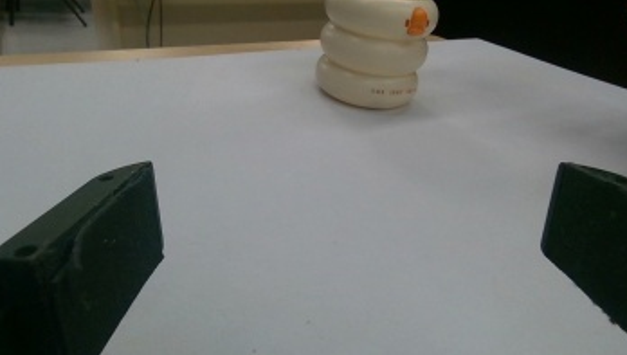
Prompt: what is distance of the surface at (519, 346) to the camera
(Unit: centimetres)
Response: 17.4 cm

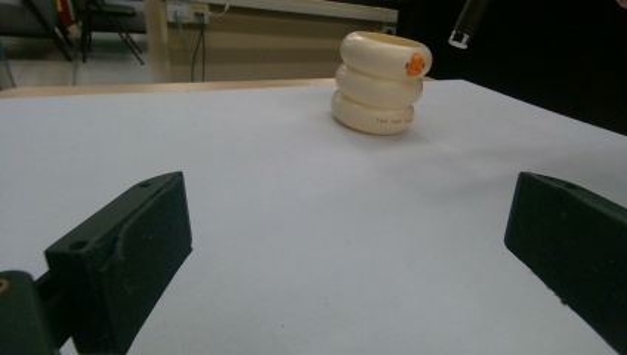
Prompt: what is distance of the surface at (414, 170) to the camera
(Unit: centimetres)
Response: 31.8 cm

